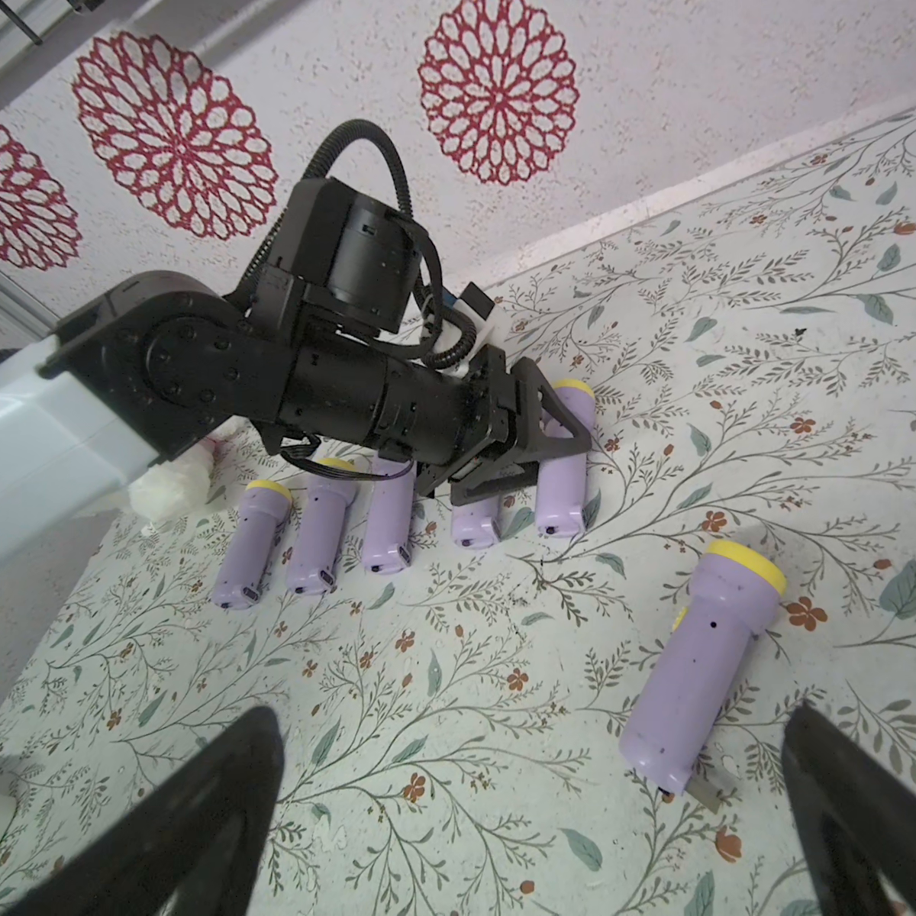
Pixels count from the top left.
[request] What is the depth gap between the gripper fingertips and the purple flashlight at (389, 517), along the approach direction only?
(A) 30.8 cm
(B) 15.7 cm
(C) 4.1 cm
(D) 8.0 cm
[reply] A
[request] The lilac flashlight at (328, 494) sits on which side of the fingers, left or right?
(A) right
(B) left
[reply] B
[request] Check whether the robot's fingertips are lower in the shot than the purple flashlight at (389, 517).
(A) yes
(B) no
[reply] A
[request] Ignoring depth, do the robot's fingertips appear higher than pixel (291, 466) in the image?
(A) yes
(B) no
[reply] B
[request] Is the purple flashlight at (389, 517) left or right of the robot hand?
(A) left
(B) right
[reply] A
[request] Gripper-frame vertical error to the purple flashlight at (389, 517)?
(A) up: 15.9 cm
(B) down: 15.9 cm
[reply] B
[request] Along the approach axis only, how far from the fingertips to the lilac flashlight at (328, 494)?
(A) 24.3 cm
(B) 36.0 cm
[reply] B
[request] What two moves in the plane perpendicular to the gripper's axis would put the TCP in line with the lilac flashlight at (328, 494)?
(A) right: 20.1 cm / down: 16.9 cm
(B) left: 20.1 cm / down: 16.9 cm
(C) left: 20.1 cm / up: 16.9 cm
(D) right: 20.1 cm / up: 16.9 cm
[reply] B
